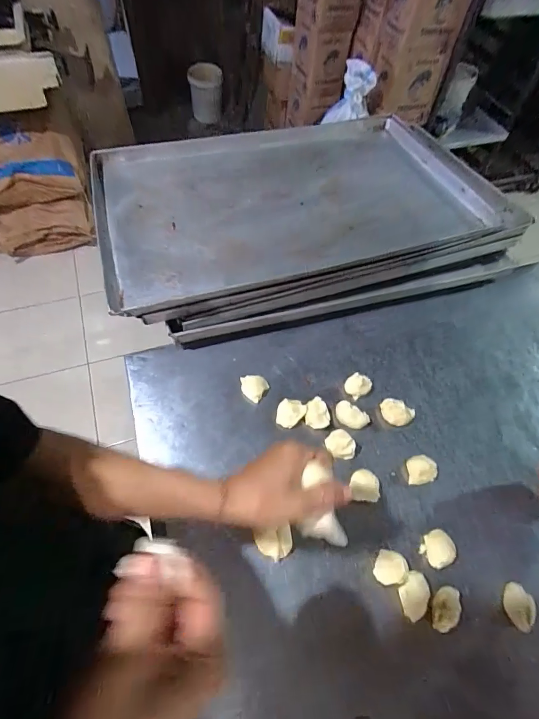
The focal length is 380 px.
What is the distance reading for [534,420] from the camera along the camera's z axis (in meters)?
0.630

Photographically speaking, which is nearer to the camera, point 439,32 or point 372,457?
point 372,457

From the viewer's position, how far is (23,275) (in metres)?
1.933

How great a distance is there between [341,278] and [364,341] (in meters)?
0.122

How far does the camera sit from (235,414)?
60.3cm

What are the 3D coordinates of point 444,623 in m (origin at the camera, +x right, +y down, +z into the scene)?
(0.215, 0.325, 0.452)

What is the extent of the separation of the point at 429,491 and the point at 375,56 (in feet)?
6.551

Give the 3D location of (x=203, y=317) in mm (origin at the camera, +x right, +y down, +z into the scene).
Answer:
(-115, -71, 648)

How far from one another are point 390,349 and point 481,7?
62.50 inches

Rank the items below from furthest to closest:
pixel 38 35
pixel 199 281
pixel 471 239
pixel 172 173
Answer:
pixel 38 35 > pixel 172 173 > pixel 471 239 > pixel 199 281

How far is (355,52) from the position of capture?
5.920 ft

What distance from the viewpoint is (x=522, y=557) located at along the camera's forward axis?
52.3cm

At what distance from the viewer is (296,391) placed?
634 millimetres

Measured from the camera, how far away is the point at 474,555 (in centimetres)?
52.0

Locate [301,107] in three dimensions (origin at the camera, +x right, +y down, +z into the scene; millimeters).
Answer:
(178, -1406, 2152)

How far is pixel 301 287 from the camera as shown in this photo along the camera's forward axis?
670mm

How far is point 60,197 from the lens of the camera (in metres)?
1.770

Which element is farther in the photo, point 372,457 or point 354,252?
point 354,252

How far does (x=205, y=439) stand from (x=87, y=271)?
169.0 cm

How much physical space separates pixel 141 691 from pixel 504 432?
0.623 metres

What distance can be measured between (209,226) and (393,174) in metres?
0.400

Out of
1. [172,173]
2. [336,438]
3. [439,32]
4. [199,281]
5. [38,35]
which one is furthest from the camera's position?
[38,35]

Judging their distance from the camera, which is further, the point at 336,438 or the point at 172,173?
the point at 172,173
